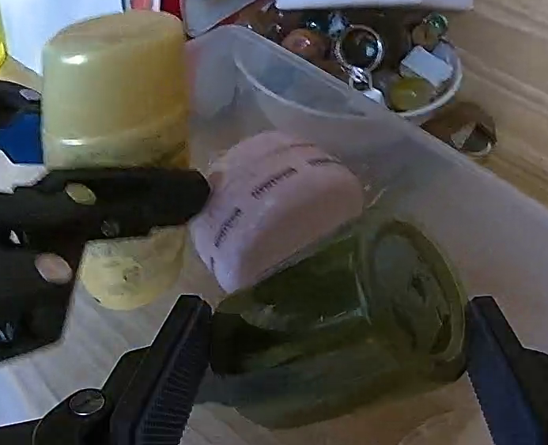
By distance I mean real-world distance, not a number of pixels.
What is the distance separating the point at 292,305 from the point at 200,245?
5.2cm

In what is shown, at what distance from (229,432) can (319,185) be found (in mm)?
89

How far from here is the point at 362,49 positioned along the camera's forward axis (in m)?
0.191

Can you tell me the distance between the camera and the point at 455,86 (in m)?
0.197

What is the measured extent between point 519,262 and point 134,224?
117 millimetres

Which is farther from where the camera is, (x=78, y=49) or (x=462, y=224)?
(x=462, y=224)

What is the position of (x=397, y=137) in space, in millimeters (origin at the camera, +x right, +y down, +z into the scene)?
(41, -28, 158)

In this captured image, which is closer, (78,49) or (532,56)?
(78,49)

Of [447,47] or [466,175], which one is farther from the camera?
[447,47]

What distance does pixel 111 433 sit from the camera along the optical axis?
7.2cm

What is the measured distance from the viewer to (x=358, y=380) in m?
0.097

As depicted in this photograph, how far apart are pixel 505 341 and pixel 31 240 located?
0.099 metres

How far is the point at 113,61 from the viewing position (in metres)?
0.104

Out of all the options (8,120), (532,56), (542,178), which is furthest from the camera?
(542,178)

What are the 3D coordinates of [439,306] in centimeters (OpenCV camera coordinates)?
(3.7, 1.9, 10.4)

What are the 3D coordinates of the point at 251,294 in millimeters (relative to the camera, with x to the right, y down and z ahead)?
(-5, 16, 110)

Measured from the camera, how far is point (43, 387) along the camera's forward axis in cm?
16.1

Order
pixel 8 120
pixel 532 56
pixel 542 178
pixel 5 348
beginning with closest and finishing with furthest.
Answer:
pixel 5 348 < pixel 8 120 < pixel 532 56 < pixel 542 178

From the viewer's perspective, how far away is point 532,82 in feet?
0.702

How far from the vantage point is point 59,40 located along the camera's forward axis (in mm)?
106

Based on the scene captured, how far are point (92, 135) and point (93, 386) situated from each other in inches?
3.90

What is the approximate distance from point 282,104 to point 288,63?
1.8 centimetres

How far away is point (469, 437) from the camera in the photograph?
0.149m
